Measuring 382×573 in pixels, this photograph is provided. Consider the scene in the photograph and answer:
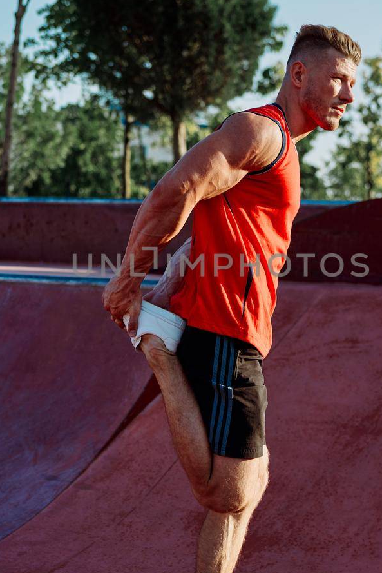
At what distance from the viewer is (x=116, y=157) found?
4575cm

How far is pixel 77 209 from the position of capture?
11.4m

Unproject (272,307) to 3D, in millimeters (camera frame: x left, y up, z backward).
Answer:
(-250, -65, -2813)

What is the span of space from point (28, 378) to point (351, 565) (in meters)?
2.88

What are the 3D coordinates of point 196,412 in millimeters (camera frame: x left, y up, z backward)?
(-17, -368, -2701)

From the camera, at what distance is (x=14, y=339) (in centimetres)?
623

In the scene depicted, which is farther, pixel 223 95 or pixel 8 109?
pixel 223 95

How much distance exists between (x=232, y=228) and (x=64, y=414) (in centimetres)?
297

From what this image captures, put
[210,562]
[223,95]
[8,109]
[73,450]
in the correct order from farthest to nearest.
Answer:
[223,95]
[8,109]
[73,450]
[210,562]

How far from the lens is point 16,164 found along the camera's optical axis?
43966 millimetres

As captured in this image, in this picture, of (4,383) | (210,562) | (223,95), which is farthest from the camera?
(223,95)

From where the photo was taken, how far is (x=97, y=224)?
11162mm

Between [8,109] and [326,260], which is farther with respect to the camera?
[8,109]

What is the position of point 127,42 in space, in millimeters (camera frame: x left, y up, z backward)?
(1709, 6545, -24565)

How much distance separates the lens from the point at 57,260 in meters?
11.7

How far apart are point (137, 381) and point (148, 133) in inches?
1114

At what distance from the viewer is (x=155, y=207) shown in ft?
8.47

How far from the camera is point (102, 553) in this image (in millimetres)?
3975

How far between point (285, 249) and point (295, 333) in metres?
2.40

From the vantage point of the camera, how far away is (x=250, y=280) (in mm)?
2684

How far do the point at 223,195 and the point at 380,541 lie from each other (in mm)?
1727

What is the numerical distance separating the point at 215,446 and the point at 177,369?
0.25m

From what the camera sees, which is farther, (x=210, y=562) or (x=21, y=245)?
(x=21, y=245)
